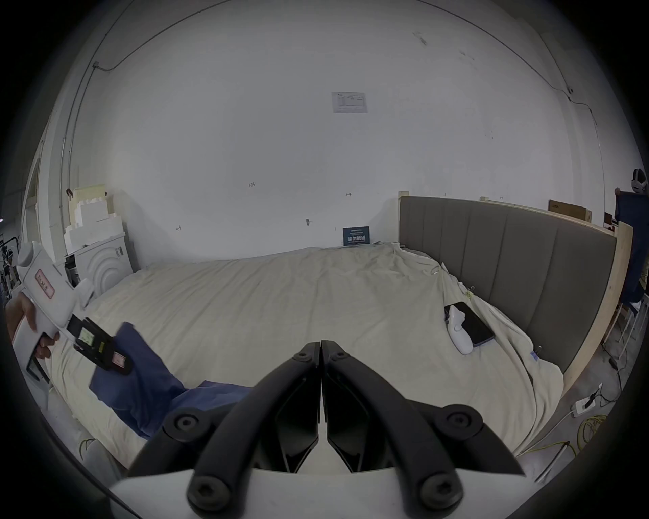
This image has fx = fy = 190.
(1) From where this photo was taken, how far away is point (377, 98)? [millimetres]
Solution: 942
(2) Distance of point (258, 218) from camera < 2500 millimeters? Write 1 for yes and 0 for no.
Solution: 1
(3) which is nearer, point (388, 179) or point (445, 219)
Solution: point (445, 219)
